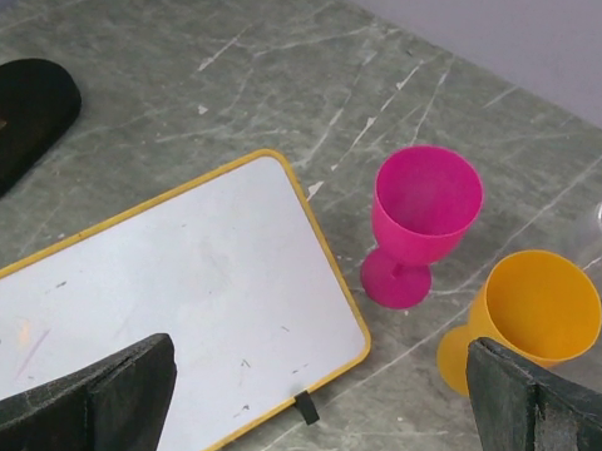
1. Suppose the image is mirrored so that its left and right trade places. Is the pink plastic goblet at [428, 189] then on the left or right side?
(1) left (2) right
(1)
2. Which side of the image is free of the pink plastic goblet, left or right?
(1) left (2) right
(1)
